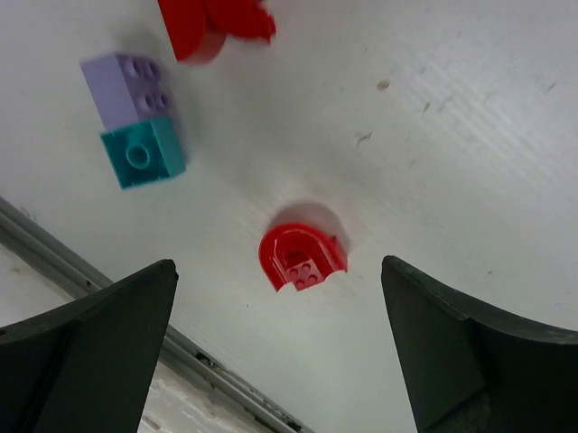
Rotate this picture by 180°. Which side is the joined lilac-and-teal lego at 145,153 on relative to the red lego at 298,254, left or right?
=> Right
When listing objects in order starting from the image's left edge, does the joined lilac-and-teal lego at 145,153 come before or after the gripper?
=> Before
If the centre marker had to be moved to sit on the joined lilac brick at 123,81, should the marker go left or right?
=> Left
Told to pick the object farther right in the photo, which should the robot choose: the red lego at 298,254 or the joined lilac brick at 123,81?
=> The red lego
